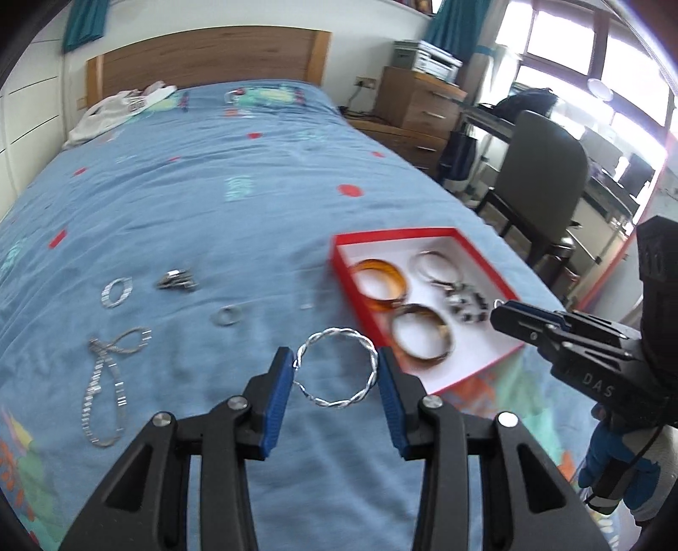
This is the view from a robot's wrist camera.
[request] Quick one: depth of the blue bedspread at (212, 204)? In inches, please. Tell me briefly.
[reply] The blue bedspread at (212, 204) is at a depth of 14.0 in.
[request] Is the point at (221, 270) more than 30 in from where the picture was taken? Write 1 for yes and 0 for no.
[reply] 0
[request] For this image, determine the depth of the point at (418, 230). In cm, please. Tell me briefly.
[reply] The point at (418, 230) is at a depth of 34.6 cm.
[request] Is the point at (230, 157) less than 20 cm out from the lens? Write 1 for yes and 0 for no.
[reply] 0
